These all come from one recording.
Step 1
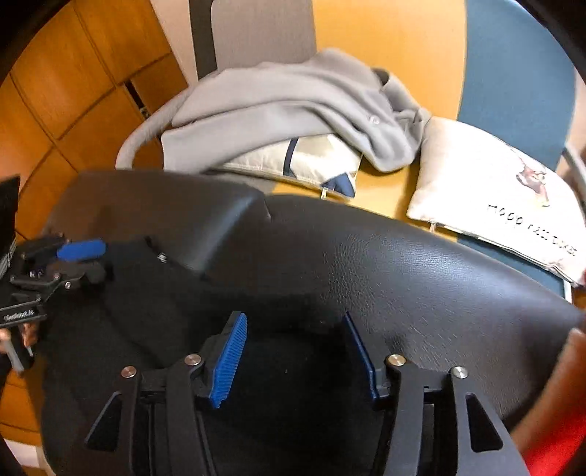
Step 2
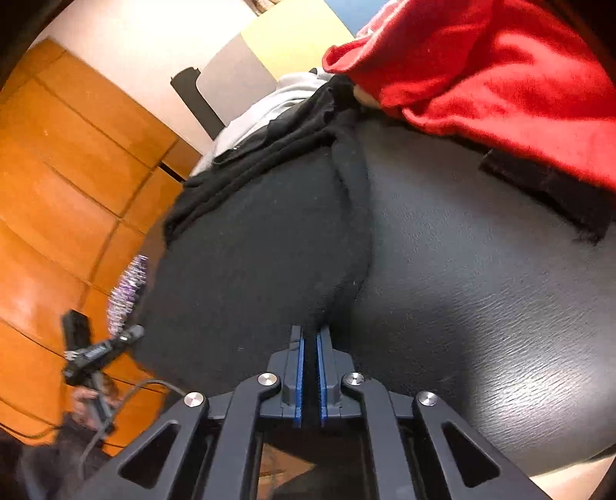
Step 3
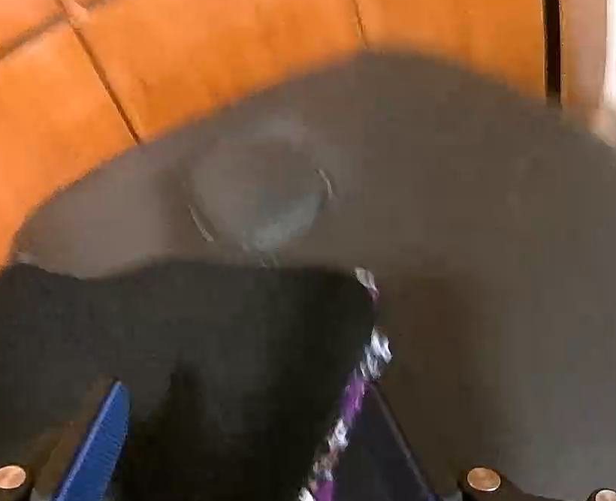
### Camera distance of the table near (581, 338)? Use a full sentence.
By my estimate, the table near (581, 338) is 258 millimeters from the camera.

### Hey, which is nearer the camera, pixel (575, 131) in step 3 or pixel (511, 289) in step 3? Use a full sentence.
The nearer to the camera, of pixel (575, 131) in step 3 and pixel (511, 289) in step 3, is pixel (511, 289) in step 3.

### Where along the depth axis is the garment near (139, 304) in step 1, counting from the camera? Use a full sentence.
The depth at the garment near (139, 304) in step 1 is 138 millimeters.

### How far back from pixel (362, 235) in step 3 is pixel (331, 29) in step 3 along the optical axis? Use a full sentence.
Taking pixel (362, 235) in step 3 as the reference, pixel (331, 29) in step 3 is farther away by 340 millimeters.

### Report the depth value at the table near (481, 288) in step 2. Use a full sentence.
In camera coordinates, the table near (481, 288) in step 2 has a depth of 96 millimeters.

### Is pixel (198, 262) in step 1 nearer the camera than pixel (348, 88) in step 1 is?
Yep

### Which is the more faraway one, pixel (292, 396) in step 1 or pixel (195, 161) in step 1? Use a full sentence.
From the camera's viewpoint, the farther of pixel (292, 396) in step 1 and pixel (195, 161) in step 1 is pixel (195, 161) in step 1.

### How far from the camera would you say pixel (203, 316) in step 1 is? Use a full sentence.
Seen from the camera, pixel (203, 316) in step 1 lies at a depth of 131 millimeters.

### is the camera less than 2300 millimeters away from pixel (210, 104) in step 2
Yep

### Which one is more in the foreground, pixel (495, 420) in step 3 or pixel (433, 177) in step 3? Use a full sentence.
The nearer to the camera, of pixel (495, 420) in step 3 and pixel (433, 177) in step 3, is pixel (495, 420) in step 3.

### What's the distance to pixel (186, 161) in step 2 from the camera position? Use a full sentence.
The distance from the camera to pixel (186, 161) in step 2 is 1339 millimeters.

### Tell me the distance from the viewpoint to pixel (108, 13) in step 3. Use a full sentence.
By my estimate, pixel (108, 13) in step 3 is 537 millimeters from the camera.

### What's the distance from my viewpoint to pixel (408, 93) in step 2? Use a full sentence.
Measured from the camera, pixel (408, 93) in step 2 is 152 millimeters away.

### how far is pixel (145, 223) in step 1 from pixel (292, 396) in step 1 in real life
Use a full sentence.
The vector from pixel (292, 396) in step 1 to pixel (145, 223) in step 1 has a length of 221 millimeters.

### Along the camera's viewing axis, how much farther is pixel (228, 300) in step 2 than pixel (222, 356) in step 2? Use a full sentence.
Relative to pixel (222, 356) in step 2, pixel (228, 300) in step 2 is further back by 27 millimeters.

